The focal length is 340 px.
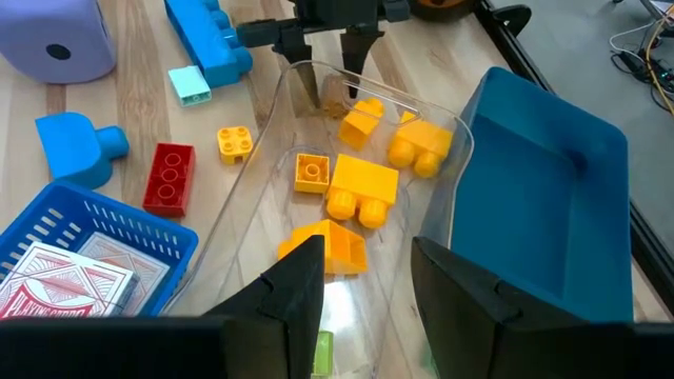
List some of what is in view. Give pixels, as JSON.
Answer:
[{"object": "green brick", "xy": [320, 353]}]

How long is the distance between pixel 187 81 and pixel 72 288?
232 millimetres

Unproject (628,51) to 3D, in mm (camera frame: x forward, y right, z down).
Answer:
(2411, 2069, -1009)

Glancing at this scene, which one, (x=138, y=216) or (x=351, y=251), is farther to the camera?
(x=351, y=251)

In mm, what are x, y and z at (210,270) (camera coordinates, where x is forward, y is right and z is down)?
(295, -110, 67)

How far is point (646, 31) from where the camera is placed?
2562 millimetres

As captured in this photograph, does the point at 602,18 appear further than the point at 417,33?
Yes

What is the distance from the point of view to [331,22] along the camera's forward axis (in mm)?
335

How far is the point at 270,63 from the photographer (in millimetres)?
422

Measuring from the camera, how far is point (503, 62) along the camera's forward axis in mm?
540

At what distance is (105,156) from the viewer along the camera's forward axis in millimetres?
297

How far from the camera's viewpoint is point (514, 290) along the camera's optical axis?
2.75 inches

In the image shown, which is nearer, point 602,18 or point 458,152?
point 458,152

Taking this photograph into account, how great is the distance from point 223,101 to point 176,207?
0.146 m

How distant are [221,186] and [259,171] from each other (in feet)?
0.134

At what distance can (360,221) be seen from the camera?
0.331 metres

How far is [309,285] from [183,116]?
34.0cm

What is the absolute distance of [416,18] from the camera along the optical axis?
0.540 metres
